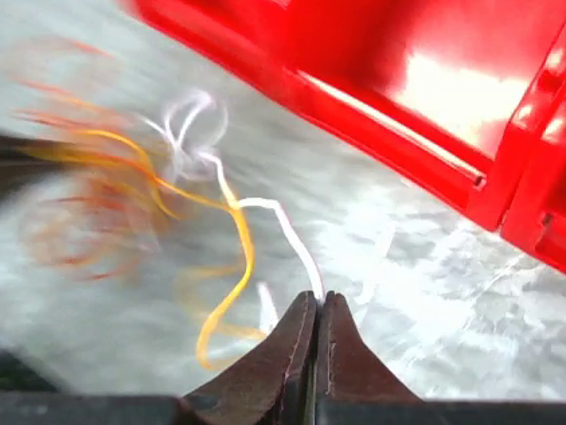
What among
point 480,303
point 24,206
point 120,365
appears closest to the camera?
point 480,303

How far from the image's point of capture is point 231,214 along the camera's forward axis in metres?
0.33

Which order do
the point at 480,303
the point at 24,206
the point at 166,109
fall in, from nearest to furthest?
the point at 480,303 → the point at 166,109 → the point at 24,206

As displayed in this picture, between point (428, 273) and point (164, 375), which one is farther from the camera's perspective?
point (164, 375)

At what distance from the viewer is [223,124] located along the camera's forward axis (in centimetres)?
32.9

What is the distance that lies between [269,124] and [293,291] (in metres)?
0.10

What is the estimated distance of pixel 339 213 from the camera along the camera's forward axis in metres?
0.29

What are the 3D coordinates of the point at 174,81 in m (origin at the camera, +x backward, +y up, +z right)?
(-0.350, 0.083, -0.068)

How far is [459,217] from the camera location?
0.25 m

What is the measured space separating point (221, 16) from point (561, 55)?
18.0cm

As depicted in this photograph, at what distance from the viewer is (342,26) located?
0.25 metres

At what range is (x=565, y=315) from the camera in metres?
0.23

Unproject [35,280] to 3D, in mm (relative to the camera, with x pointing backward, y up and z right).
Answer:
(-434, -54, -193)

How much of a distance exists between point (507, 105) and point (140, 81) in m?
0.24

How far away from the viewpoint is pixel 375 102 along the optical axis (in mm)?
243

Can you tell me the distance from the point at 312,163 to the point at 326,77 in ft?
0.20

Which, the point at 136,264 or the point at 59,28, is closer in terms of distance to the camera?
the point at 136,264

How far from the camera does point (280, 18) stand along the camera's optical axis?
217mm

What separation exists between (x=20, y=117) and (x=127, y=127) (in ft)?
0.39

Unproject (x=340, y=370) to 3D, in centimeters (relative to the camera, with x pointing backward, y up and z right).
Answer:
(-8.7, -2.7, 1.0)

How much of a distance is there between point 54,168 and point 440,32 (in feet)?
0.72

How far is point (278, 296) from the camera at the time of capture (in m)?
0.31

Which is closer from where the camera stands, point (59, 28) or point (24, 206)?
point (59, 28)
